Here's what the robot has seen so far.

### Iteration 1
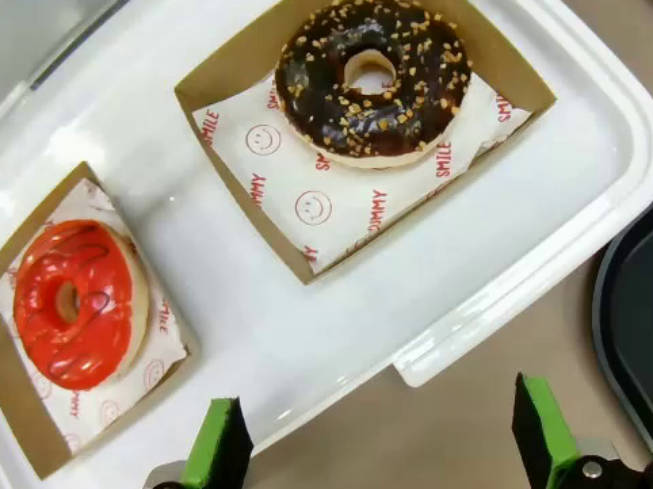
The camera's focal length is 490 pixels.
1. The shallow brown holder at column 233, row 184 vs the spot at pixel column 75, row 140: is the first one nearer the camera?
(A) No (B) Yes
(B)
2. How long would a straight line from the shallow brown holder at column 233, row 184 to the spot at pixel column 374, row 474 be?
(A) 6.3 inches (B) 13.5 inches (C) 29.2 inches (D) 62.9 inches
(A)
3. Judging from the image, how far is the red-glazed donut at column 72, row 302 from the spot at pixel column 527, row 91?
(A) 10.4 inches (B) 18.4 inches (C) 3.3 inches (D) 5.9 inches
(A)
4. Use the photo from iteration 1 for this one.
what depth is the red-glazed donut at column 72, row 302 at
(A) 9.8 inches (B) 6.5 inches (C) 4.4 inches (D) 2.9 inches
(A)

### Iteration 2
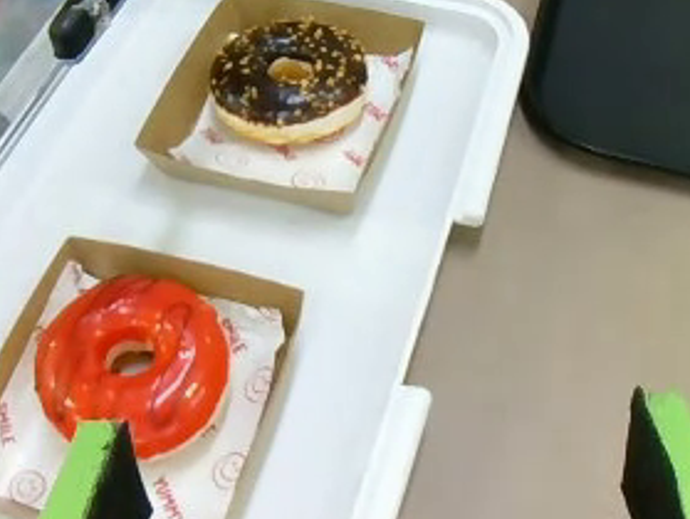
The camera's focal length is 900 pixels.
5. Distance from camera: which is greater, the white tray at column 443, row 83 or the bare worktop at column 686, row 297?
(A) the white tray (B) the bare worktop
(A)
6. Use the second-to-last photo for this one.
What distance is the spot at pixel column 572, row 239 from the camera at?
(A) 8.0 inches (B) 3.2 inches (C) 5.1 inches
(A)
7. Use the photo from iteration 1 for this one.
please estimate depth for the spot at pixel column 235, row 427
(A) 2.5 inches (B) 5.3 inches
(B)
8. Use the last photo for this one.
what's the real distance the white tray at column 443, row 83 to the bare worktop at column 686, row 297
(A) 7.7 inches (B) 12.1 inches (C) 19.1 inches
(A)
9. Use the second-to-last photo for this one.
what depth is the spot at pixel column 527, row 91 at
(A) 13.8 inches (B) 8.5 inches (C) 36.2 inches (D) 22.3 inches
(B)
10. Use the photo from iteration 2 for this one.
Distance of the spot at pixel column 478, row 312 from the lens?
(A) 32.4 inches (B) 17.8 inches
(B)
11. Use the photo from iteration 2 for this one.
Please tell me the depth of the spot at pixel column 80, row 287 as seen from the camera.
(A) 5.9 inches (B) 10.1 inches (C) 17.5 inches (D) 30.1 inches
(C)
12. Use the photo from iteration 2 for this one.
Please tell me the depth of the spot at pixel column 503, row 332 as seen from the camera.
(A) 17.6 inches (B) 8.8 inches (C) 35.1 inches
(A)
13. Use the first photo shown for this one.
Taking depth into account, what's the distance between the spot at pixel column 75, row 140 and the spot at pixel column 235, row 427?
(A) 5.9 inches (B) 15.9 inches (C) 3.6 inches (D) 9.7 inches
(D)
